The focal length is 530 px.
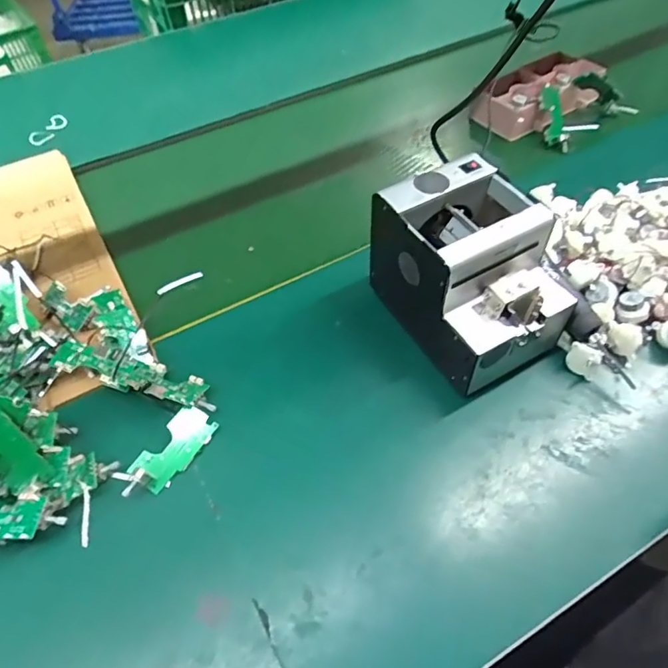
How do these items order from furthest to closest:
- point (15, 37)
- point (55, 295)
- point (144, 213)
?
point (15, 37) → point (144, 213) → point (55, 295)

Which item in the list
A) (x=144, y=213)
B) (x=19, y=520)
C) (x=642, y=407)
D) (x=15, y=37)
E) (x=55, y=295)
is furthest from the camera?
(x=15, y=37)

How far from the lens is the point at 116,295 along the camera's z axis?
614 mm

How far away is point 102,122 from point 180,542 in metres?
1.250

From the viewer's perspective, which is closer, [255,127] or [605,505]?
[605,505]

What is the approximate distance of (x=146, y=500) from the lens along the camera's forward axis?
0.488 meters

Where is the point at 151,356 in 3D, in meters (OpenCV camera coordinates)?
(-0.198, 0.024, 0.569)

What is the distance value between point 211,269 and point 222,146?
2.176 feet

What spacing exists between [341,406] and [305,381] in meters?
0.049

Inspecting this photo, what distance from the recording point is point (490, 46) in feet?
3.373

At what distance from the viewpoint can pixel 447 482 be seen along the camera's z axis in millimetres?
486

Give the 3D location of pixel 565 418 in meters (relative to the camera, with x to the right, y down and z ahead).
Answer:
(0.231, 0.084, 0.523)

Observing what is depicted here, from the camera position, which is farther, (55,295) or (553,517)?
(55,295)

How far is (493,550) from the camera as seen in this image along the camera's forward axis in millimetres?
465

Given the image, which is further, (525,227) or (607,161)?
(607,161)

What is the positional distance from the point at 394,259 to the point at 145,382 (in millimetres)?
285

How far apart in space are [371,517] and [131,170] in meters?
1.254

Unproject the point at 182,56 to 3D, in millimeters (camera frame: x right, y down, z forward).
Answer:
(-373, -682, 1293)

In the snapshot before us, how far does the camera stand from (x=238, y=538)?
46.4 centimetres

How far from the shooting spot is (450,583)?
1.491ft

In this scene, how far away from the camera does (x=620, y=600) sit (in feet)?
1.811

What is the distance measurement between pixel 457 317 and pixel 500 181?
15.0cm

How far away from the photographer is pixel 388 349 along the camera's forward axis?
588mm
